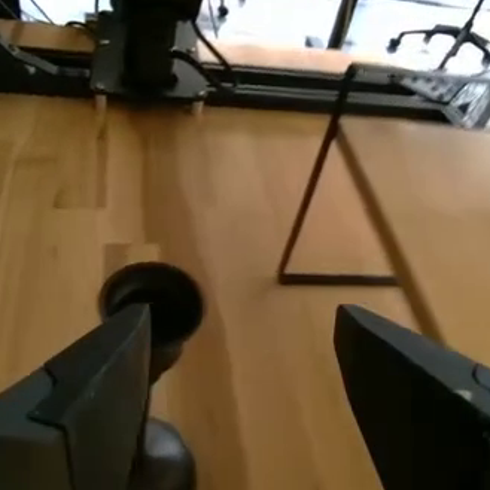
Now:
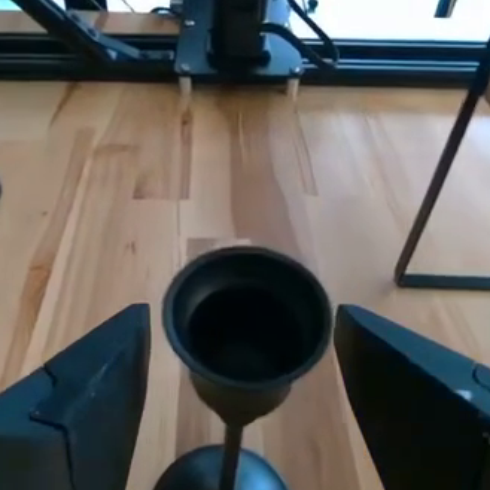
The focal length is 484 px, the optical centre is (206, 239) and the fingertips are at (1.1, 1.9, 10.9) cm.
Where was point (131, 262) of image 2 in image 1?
[54, 266]
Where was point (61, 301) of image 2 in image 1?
out of view
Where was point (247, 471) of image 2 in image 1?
[157, 433]
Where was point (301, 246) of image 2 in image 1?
[200, 250]
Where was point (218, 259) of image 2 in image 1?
[138, 273]
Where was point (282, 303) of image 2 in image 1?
[178, 300]
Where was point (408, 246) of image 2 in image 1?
[287, 250]
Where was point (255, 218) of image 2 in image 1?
[162, 225]
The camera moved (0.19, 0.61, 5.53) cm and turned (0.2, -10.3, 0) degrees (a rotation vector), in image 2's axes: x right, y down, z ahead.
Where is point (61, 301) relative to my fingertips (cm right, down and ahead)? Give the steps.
In image 1: out of view, so can't triangulate
Depth: about 30.0 cm
Right of the camera = (x - centre x) * depth / focal length = (61 - 206) * 30.0 / 484 = -9.0 cm
Down from the camera = (y - centre y) * depth / focal length = (301 - 239) * 30.0 / 484 = 3.8 cm
From the fingertips = (right, down, depth) - fingertips = (-9.0, 3.8, 30.0) - (1.1, 1.9, 10.9) = (-10.1, 1.9, 19.1) cm
Between the fingers? no
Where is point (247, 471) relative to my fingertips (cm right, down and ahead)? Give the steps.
In image 1: (157, 433)
Lens distortion: small
With the camera's turn undone = (157, 433) rotated by (-0.2, 10.3, 0) degrees = (244, 435)
Disparity in y = 435 - 471 = -36 px
Pixels from centre = 435 - 239 = 196 px
Depth = (focal length * move down - pixels from centre * move ahead) / disparity = (484 * 0.61 - 196 * 5.53) / (-36) = (295.24 - 1083.88) / (-36) = -788.64 / (-36) = 21.9 cm
Right of the camera = (x - centre x) * depth / focal length = (247 - 206) * 21.9 / 484 = 1.9 cm
Down from the camera = (y - centre y) * depth / focal length = (471 - 239) * 21.9 / 484 = 10.5 cm
From the fingertips = (right, down, depth) - fingertips = (1.9, 10.5, 21.9) - (1.1, 1.9, 10.9) = (0.8, 8.6, 11.0) cm
Between the fingers? no
